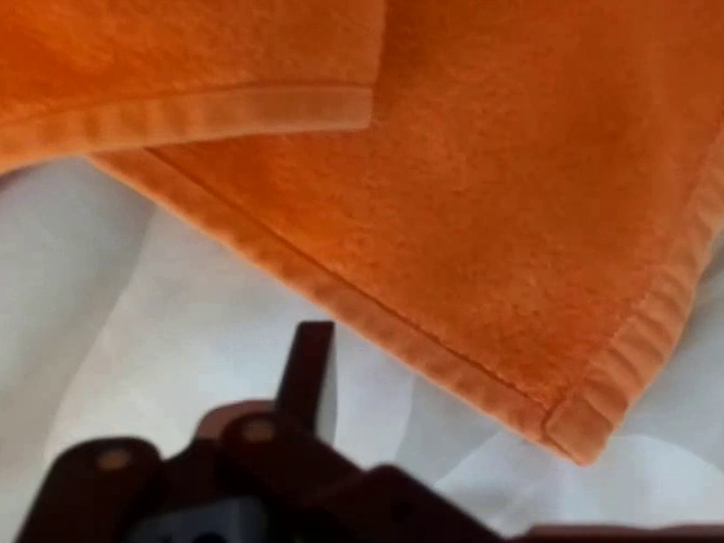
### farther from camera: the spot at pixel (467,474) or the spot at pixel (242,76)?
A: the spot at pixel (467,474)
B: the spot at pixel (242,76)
A

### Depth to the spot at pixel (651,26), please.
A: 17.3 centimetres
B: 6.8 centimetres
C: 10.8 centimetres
A

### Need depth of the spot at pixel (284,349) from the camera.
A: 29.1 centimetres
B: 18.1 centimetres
B

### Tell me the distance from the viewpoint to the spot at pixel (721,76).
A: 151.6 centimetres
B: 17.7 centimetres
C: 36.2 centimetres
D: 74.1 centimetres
B

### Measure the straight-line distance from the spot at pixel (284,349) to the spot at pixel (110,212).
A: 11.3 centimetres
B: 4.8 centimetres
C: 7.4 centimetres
B

